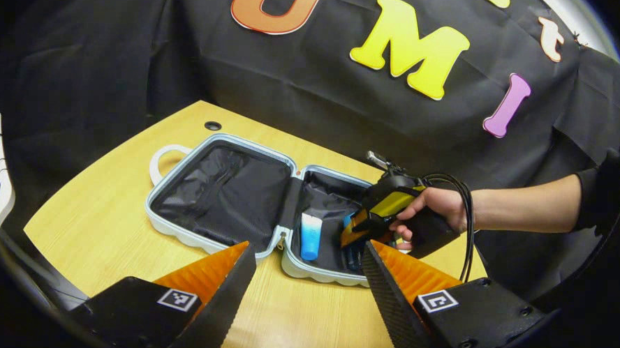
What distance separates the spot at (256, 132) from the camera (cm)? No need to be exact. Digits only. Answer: 68
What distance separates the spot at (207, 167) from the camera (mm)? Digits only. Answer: 414
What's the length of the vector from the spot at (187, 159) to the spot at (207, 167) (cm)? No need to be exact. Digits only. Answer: 5
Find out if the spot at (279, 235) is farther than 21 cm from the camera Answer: yep
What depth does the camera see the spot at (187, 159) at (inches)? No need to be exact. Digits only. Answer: 15
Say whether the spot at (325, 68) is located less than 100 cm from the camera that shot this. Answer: yep
